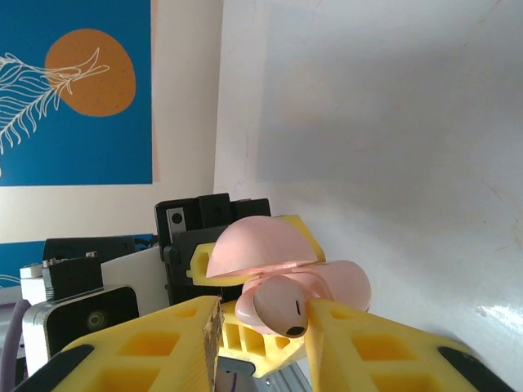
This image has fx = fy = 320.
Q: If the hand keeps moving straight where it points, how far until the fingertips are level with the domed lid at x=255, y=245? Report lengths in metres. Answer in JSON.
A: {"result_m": 0.012}
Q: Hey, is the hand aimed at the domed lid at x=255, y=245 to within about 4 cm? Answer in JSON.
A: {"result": true}
